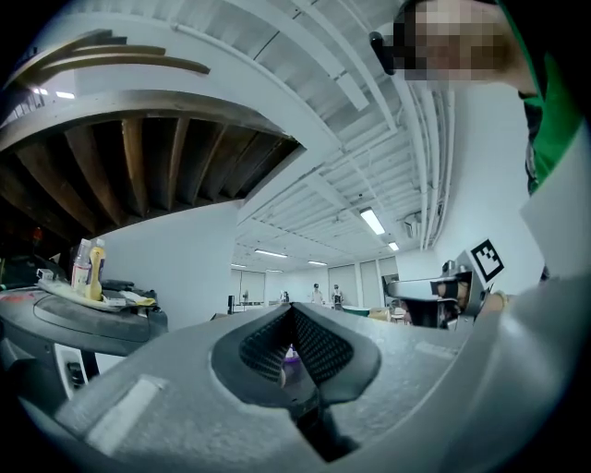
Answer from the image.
**Question:** I'd like the distance from the camera to the spot at (381, 192). Give it in centimeters.
**Answer:** 206

**Question:** How far apart, point to point, are the spot at (293, 353) and the spot at (260, 176) (centimeters)?
**Answer:** 184

**Question:** Work out how far the spot at (254, 232) is from the camera's viewpoint. Give it in centimeters.
**Answer:** 349

**Question:** Tell me how far it is between the spot at (254, 232) and the spot at (381, 192). Give it in centimeters.
**Answer:** 293

**Question:** Give me the direct distance from the spot at (284, 234) to the spot at (277, 180). Give it in centimeters.
**Answer:** 211

**Question:** Please tell me the depth of the spot at (284, 234) as seen from the camera. Give it in centimeters.
**Answer:** 356

**Question:** Estimate the distance between the camera and the spot at (357, 276). Give it in centimeters.
**Answer:** 509

